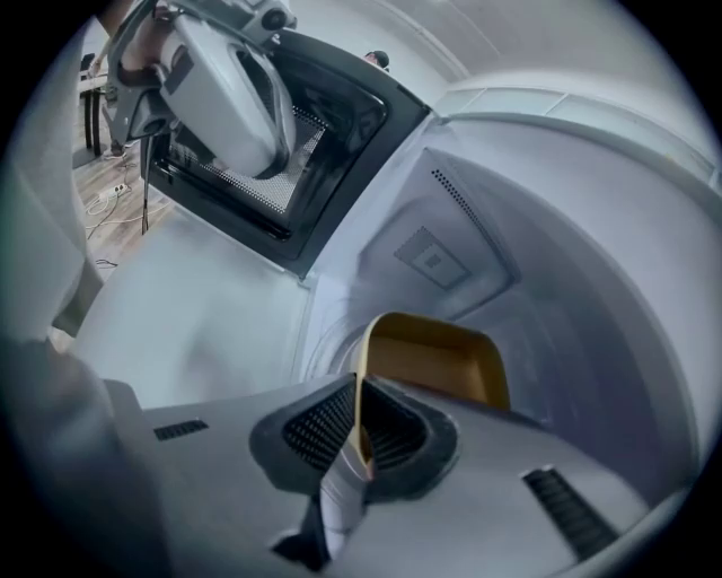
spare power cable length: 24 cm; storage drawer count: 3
Prompt: Point (256, 239) farther than point (456, 367) by in inches? Digits only.
Response: 1.2

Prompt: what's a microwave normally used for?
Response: heating up food

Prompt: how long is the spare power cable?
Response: 24 cm

Prompt: Does the tan food container at (434, 355) lie beyond 9 inches of the camera? Reply YES or NO.
Response: NO.

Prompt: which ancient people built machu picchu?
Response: the inca built machu picchu in the 15th century.

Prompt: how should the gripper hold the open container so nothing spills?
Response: keep it level and grip firmly

Prompt: Check: point (463, 371) nearer than 3 inches to camera? Reply YES or NO.
Response: NO.

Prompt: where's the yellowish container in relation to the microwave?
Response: it's inside the open microwave, held by the gripper.

